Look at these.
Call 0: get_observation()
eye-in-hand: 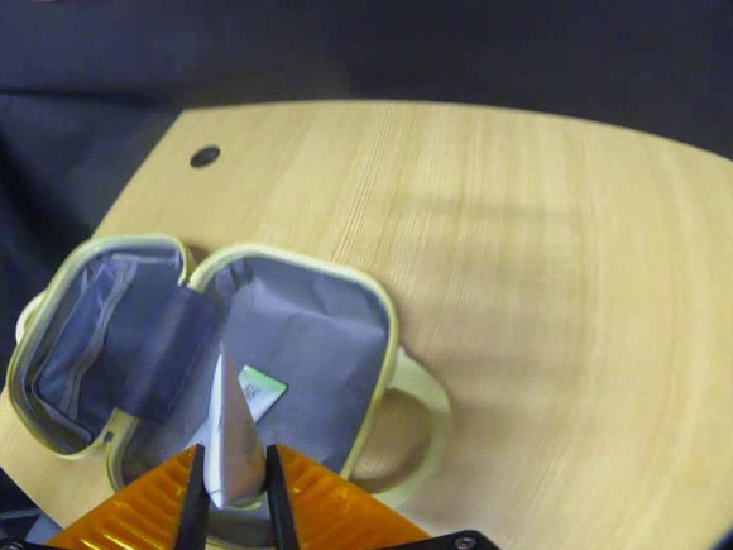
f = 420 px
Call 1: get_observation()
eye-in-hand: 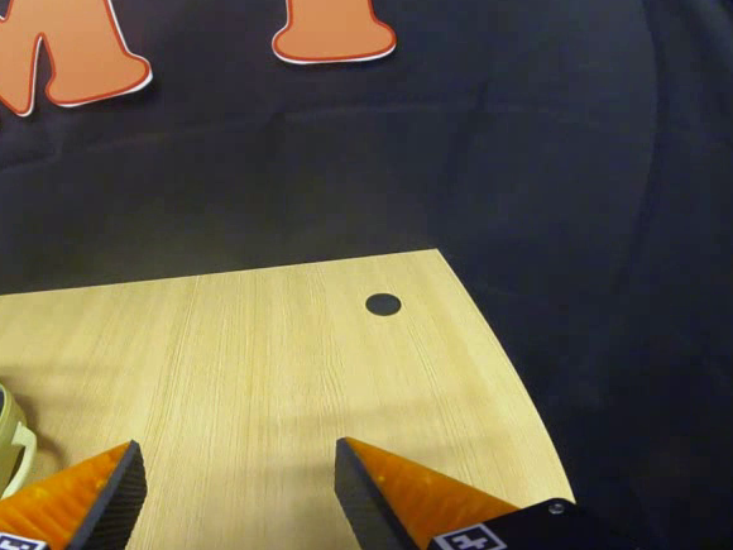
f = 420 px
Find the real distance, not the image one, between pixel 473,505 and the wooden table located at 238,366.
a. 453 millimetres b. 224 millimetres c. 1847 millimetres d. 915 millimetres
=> a.
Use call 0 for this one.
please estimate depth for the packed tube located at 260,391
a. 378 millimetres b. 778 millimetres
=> a.
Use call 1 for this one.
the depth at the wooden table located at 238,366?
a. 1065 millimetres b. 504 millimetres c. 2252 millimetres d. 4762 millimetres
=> b.
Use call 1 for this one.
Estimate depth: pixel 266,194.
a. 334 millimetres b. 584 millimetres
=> b.
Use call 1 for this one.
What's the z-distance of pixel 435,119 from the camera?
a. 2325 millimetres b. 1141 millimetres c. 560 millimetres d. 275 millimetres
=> c.
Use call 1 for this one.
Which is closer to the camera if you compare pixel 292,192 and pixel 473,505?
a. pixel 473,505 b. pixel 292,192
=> a.
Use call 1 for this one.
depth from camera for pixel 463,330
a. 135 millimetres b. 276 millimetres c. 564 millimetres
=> c.
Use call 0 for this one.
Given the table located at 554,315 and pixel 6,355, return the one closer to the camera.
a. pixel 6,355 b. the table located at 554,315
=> b.
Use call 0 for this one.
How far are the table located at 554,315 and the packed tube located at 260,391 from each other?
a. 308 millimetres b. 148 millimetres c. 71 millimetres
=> a.
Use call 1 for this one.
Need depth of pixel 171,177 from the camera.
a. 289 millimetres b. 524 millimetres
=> b.
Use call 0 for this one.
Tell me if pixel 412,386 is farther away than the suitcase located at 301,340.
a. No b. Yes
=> a.
